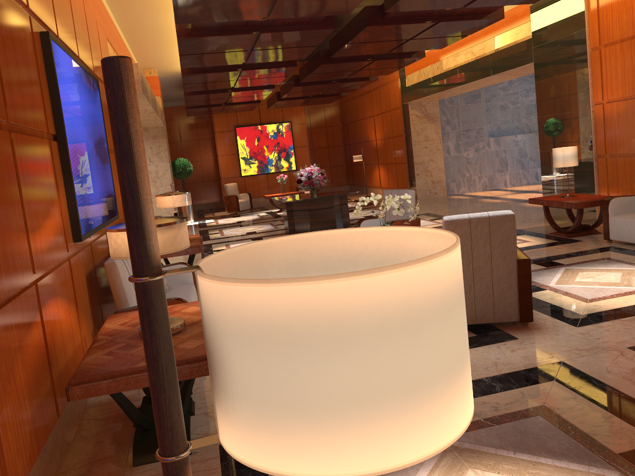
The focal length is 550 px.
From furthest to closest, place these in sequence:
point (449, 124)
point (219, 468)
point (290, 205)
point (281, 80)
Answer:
point (449, 124)
point (281, 80)
point (290, 205)
point (219, 468)

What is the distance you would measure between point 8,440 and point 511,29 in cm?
1030

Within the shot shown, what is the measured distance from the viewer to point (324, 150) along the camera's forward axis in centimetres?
2195

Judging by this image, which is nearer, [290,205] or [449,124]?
[290,205]

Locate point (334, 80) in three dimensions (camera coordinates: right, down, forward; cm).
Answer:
(42, -337, 1361)

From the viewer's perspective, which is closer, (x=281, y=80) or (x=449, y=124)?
(x=281, y=80)

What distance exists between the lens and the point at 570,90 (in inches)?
343

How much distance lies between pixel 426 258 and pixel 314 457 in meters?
0.21

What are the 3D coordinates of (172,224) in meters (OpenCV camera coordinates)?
(-0.81, 0.05, 3.06)

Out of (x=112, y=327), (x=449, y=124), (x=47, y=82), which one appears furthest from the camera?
(x=449, y=124)

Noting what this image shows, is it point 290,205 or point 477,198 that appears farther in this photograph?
point 477,198

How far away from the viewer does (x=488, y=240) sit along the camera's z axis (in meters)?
4.26

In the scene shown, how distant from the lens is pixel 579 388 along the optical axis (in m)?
3.27

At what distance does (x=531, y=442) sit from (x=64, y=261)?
118 inches

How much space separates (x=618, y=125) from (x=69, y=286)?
24.8 ft

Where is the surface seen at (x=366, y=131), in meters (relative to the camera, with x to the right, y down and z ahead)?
(1.71, -2.95, 19.09)

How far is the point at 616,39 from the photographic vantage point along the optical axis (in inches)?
305

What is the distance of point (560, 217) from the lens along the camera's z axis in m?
9.36

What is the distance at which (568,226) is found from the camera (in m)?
8.08

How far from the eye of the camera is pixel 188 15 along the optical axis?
20.4 ft

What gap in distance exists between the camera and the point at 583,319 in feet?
14.6

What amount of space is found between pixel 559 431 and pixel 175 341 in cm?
210

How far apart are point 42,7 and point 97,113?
152cm
